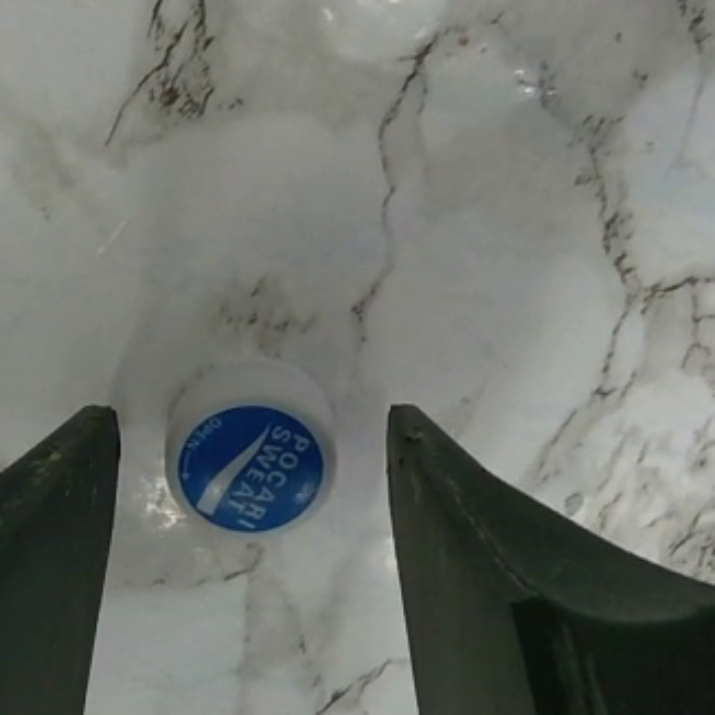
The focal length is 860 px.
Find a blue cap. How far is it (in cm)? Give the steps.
Pixel: (251, 468)
Opposite edges: (178, 469), (325, 469)
Span in the image = 325 - 178 = 147 px
Physical span: about 2.3 cm
Distance from the camera = focal length * physical span / span in the image = 860 * 2.3 / 147 = 13.5 cm
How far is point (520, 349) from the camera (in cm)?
15.8
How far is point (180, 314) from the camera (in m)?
0.15
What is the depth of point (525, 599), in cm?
6.8
